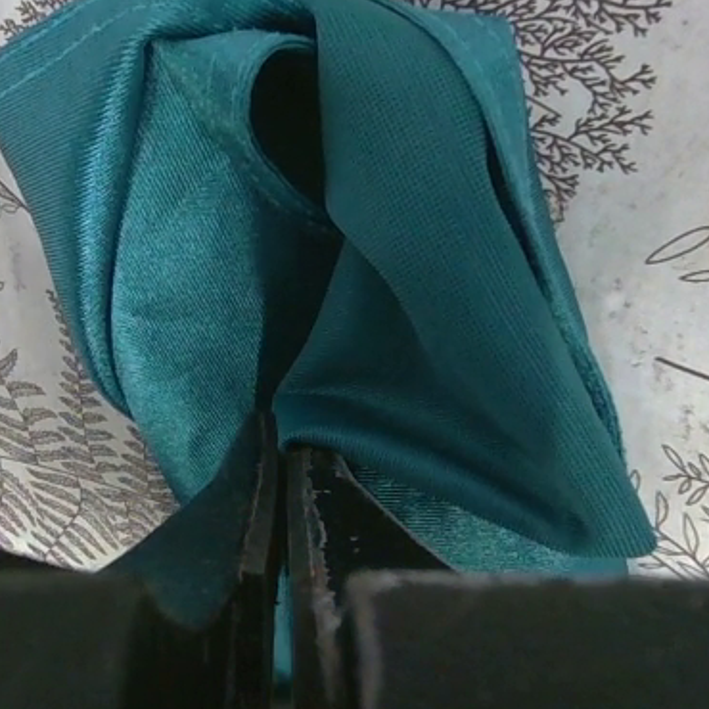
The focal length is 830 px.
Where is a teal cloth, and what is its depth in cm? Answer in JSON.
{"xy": [357, 171], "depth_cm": 12.3}
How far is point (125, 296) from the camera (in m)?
0.14
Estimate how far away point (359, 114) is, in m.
0.12
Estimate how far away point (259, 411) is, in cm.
14.3
